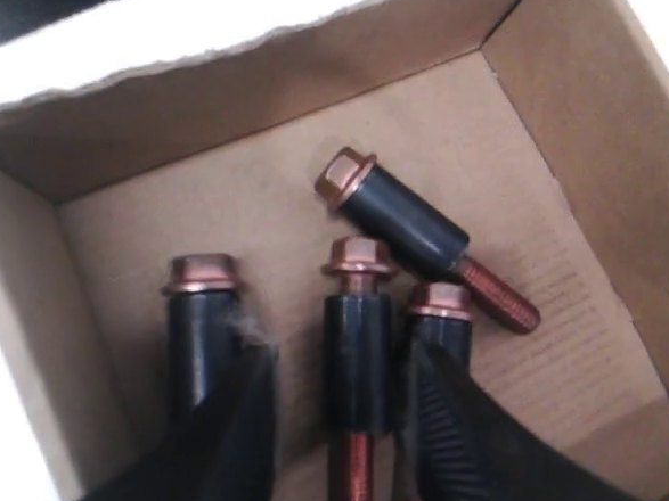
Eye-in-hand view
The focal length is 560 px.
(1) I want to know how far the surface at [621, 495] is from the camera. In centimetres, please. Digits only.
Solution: 6.7
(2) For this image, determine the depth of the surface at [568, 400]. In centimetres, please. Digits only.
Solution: 16.0
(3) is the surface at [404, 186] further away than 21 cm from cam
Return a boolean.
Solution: False
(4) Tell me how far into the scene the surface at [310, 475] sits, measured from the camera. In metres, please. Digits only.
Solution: 0.143
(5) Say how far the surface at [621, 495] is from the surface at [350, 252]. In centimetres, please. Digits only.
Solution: 8.2
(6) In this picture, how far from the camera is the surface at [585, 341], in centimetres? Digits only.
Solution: 16.4
